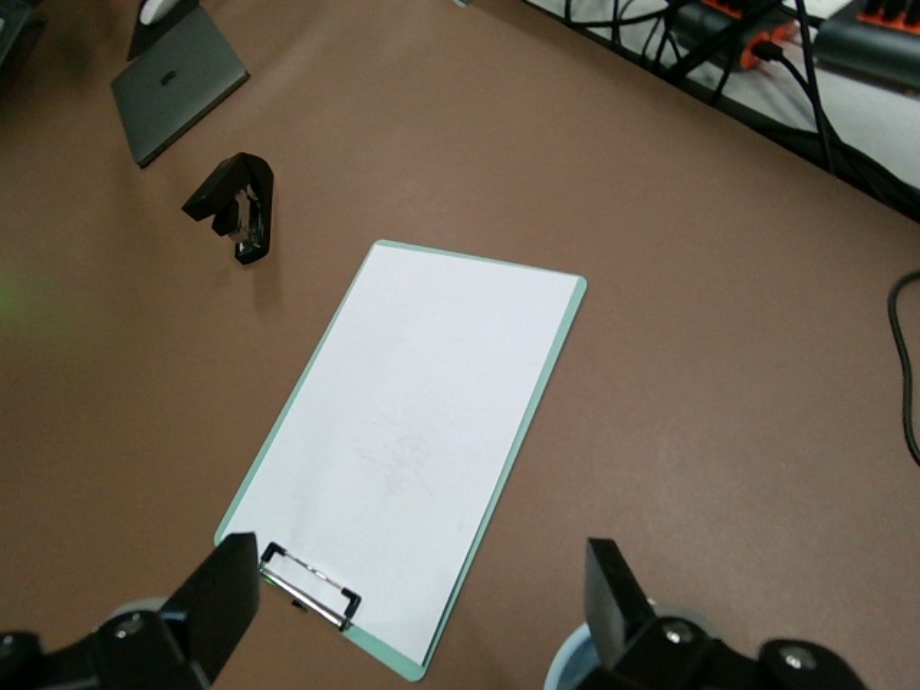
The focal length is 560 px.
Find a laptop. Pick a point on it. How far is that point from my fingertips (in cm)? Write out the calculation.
Where the fingertips would meet: at (426, 550), depth ≈ 16.4 cm
Laptop: at (190, 71), depth ≈ 86.9 cm
Ahead = object depth - fingertip depth = 86.9 - 16.4 = 70.5 cm
Right of the fingertips ≈ -42.0 cm
Down from the fingertips ≈ -49.6 cm
Distance = √(ahead² + right² + down²) = √(70.5² + (-42.0)² + (-49.6)²) = 95.9 cm
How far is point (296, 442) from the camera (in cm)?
47.3
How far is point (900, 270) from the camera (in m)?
0.347
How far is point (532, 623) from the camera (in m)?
0.342
